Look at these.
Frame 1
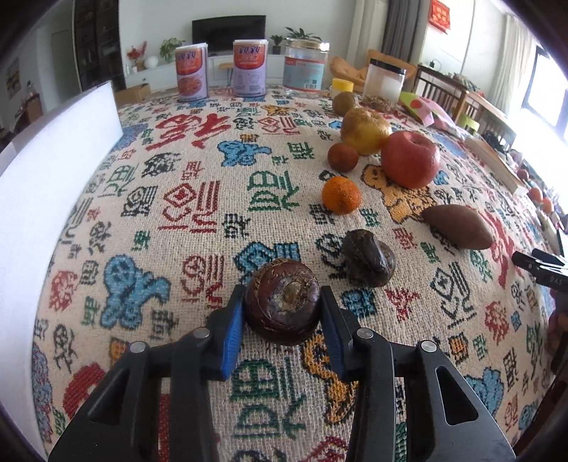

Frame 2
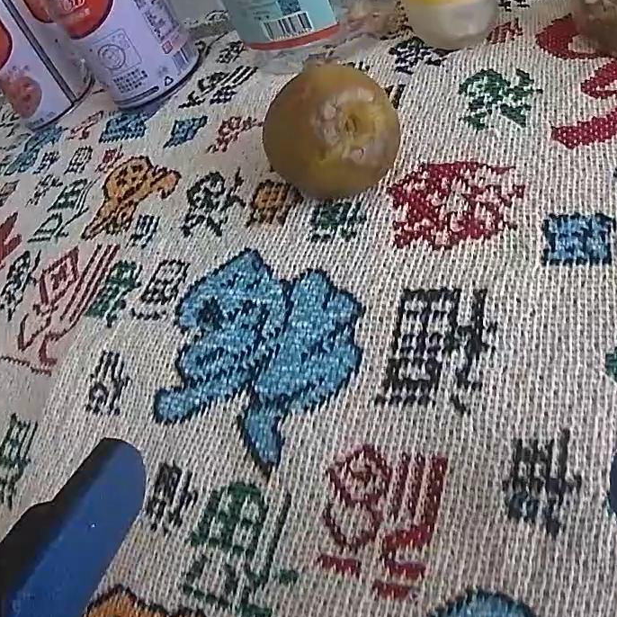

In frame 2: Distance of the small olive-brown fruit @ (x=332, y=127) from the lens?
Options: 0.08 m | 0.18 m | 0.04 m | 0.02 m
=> 0.18 m
